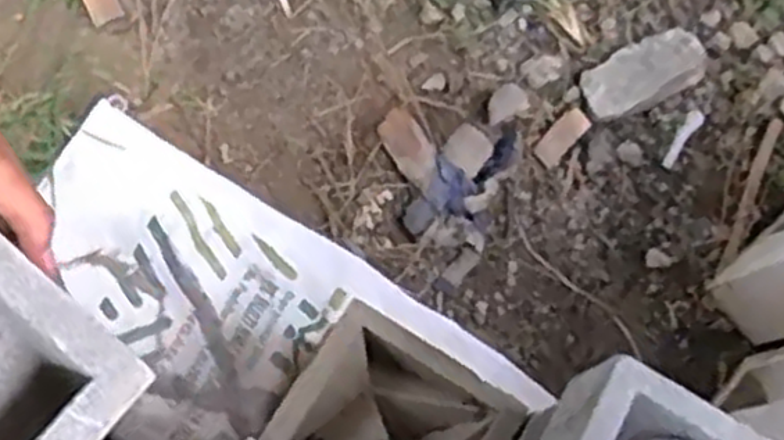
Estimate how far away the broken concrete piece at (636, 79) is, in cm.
123.8
